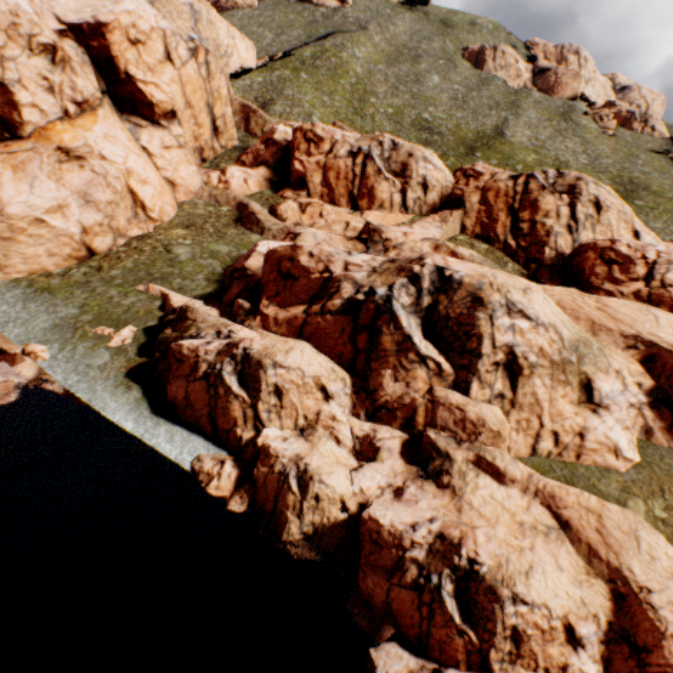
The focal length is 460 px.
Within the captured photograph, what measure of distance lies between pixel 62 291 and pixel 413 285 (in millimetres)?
21510

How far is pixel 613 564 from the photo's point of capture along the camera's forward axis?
15.9 m

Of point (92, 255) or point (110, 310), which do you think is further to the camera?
point (92, 255)

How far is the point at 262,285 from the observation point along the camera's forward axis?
27.0 m

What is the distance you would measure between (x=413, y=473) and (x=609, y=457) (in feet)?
33.0

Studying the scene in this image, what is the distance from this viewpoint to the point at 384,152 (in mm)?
45016

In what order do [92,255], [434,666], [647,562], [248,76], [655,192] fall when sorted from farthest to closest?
[248,76], [655,192], [92,255], [647,562], [434,666]

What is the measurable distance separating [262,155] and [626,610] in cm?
4719

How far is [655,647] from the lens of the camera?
14162 millimetres

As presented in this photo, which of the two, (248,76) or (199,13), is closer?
(199,13)

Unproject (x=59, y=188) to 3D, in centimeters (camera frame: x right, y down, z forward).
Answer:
(-1907, -1031, 3143)

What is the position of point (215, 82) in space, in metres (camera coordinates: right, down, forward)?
(-12.62, -26.64, 46.15)

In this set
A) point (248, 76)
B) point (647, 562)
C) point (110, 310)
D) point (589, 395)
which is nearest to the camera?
point (647, 562)

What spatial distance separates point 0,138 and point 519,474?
41.0 metres

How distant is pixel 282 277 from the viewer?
26.0 meters

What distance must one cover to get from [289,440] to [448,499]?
6891mm

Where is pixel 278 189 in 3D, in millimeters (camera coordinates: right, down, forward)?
(-5951, -15263, 46338)

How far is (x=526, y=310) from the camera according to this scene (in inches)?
860

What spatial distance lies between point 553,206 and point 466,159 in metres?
23.3

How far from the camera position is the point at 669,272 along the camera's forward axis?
32.1 m

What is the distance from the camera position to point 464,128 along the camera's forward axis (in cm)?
6842

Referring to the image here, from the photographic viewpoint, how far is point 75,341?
2515 centimetres

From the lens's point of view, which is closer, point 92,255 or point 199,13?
point 92,255
